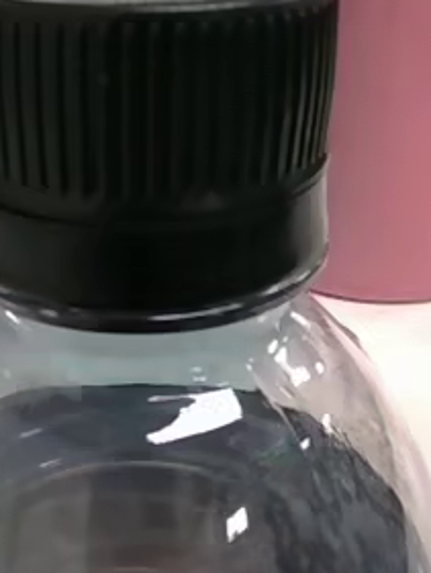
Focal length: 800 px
How far do you reckon the spot at (352, 268) is from the spot at (421, 113), in millimeters? Roughly is fine. -> Around 86 mm.
I want to know how far the spot at (421, 113) is from the camera. Give it in millimeters. Roughly is fine. -> 369 mm or so.
I'm wondering how far the spot at (427, 317) is from the spot at (380, 359). Give it in millimeters. Roughly is fine. -> Somewhere around 51 mm.
Estimate the true distance between the spot at (376, 39) and the spot at (409, 237). Give it in millimeters. Roughly is fine. -> About 100 mm apart.
what depth is the spot at (427, 317) at
Give it in millimeters. Roughly is fine. -> Looks like 417 mm.
Compute the depth of the spot at (425, 139) in camera coordinates. Give it in millimeters. Roughly is fine. -> Close to 376 mm.
How far off is the spot at (352, 268) from whoever took this picture, in millimeters? Roughly is fine. -> I'd say 415 mm.
Estimate depth: the spot at (409, 237). Give it in millimeters. Roughly is fine. -> Maybe 404 mm.
